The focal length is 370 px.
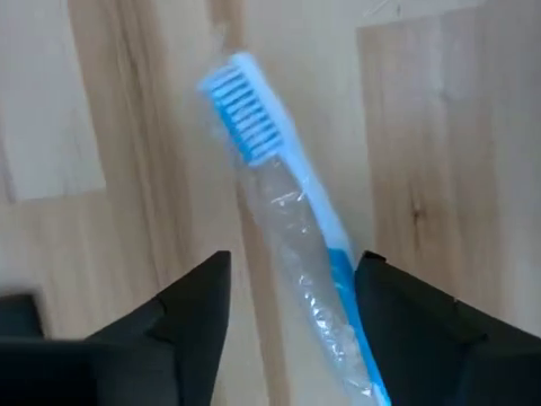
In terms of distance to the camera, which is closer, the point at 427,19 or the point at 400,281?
the point at 400,281

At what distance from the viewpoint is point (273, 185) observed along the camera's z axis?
0.118 m

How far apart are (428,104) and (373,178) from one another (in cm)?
2.8

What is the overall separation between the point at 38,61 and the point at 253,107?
0.071 meters

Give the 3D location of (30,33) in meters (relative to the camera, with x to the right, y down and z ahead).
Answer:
(-0.076, -0.054, 0.113)

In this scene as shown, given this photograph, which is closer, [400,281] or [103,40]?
[400,281]

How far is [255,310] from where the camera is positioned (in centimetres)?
12.7

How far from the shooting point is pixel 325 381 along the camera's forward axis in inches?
5.15

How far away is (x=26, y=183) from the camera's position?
123 millimetres

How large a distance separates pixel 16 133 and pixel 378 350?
13.0 cm

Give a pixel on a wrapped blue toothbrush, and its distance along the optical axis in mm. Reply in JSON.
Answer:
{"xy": [287, 227], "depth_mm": 121}

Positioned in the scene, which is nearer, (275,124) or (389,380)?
(389,380)

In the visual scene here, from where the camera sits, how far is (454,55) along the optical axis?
0.110m

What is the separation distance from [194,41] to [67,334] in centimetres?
11.3

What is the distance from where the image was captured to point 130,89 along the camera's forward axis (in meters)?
0.115

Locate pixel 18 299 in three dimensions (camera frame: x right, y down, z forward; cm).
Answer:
(-9.2, 3.5, 13.0)

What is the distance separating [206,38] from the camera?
0.112 meters

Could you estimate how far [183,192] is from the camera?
0.396 feet
